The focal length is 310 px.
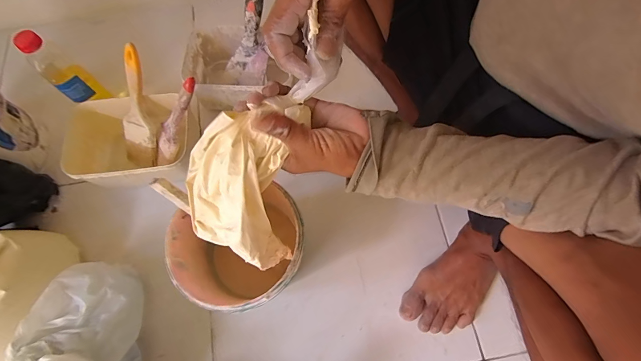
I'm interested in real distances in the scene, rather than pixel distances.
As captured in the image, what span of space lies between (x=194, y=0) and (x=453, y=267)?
788 millimetres

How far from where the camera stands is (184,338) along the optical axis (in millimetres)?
496

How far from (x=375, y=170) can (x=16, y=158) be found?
0.632m

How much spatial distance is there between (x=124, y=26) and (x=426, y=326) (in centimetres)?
83.9

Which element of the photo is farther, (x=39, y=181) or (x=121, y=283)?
(x=39, y=181)

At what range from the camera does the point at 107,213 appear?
0.558 m

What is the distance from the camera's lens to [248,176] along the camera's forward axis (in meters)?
0.286

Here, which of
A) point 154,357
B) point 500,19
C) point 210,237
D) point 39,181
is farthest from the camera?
point 39,181

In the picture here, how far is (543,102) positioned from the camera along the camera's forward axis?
30.2 cm

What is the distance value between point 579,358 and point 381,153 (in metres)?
0.194

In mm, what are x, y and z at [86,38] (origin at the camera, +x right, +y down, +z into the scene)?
(-542, -328, 726)

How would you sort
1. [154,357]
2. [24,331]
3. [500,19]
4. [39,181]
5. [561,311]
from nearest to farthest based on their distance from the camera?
[561,311] → [500,19] → [24,331] → [154,357] → [39,181]

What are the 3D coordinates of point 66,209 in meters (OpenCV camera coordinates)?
(-0.451, 0.051, 0.558)

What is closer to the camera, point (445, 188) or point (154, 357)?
point (445, 188)

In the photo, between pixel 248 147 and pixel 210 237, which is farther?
pixel 210 237

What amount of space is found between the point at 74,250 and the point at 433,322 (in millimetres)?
585

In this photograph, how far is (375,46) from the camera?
38.5cm

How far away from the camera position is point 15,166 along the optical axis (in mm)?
523

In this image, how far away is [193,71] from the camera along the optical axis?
59.1cm

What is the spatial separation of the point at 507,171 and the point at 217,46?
0.581 metres

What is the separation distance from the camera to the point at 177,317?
0.508 metres

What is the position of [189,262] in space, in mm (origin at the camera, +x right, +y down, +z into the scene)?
(-170, 106, 408)

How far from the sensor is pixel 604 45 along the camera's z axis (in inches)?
8.60
